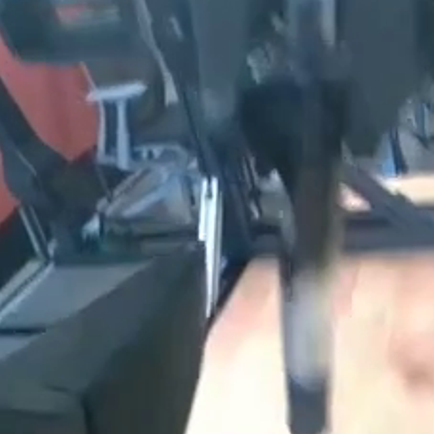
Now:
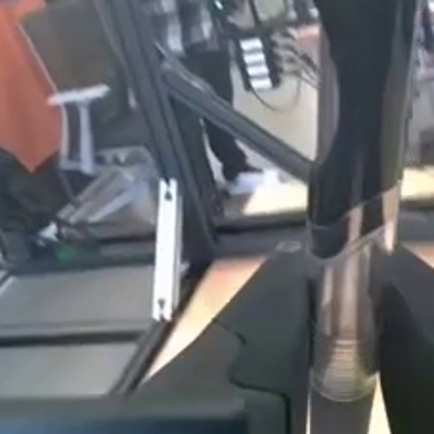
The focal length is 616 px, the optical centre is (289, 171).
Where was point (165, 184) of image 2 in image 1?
[206, 182]
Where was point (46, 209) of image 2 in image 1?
[87, 203]
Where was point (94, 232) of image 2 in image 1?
[135, 227]
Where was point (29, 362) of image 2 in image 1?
hidden
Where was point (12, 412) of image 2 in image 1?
on the gripper
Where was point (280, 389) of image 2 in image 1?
on the gripper
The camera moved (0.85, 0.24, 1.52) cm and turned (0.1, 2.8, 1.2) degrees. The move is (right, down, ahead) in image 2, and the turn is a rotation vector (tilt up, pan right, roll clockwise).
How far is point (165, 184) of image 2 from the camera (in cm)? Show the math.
Same point in image 1: (206, 182)
Lens distortion: small
Without the rotation = (206, 182) rotated by (-0.1, -2.8, -1.2) degrees = (175, 185)
Parallax in x = 175 - 165 = 10 px
Pixels from centre = 175 - 289 = -114 px
Depth = (focal length · move right - pixels from centre · move ahead) / parallax = (616 · 0.85 - (-114) · 1.52) / 10 = (523.6 - (-173.28)) / 10 = 696.88 / 10 = 69.7 cm
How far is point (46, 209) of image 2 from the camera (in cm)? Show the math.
Same point in image 1: (87, 203)
Lens distortion: small
Without the rotation = (87, 203) rotated by (-0.1, -2.8, -1.2) degrees = (54, 209)
Parallax in x = 54 - 46 = 8 px, too small to triangulate
Depth ≈ 78.1 cm
